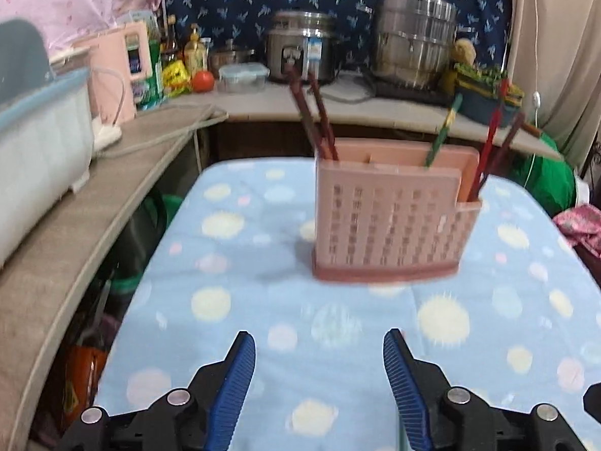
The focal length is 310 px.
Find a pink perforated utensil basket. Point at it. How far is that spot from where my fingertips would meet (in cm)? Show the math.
Where the fingertips would meet: pixel (316, 335), depth ~ 13.1 cm
Pink perforated utensil basket: pixel (394, 219), depth ~ 30.4 cm
Ahead = object depth - fingertip depth = 30.4 - 13.1 = 17.3 cm
Right of the fingertips ~ 7.7 cm
Down from the fingertips ~ -6.9 cm
Distance = sqrt(ahead**2 + right**2 + down**2) = sqrt(17.3**2 + 7.7**2 + (-6.9)**2) = 20.2 cm
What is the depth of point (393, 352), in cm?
10.7
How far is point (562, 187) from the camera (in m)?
0.89
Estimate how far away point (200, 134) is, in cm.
76.3
